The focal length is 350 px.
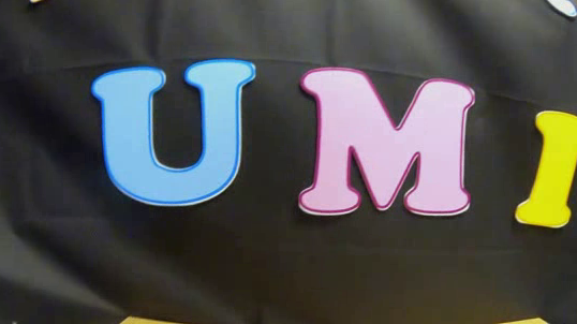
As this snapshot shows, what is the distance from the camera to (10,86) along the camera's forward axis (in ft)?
2.02

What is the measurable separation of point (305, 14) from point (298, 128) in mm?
277

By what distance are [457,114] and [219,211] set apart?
53.8 centimetres

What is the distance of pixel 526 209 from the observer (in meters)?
0.64

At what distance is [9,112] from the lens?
0.61 m

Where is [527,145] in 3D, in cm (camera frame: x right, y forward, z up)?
(54.0, 64.8, 7.0)

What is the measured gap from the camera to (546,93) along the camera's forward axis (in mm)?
639

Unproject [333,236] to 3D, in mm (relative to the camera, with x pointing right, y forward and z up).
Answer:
(90, 664, -166)

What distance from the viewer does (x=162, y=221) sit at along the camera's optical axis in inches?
26.02

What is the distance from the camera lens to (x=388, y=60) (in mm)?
654

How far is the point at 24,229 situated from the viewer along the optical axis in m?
0.60

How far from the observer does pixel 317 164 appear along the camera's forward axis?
0.65 metres

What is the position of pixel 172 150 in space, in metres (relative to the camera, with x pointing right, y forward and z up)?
(-0.222, 0.636, 0.030)

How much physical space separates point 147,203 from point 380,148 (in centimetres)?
47.5

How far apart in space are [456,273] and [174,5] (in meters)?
0.90

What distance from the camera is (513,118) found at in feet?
2.13

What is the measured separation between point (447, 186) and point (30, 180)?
90.3 cm

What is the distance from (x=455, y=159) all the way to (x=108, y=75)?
734 mm
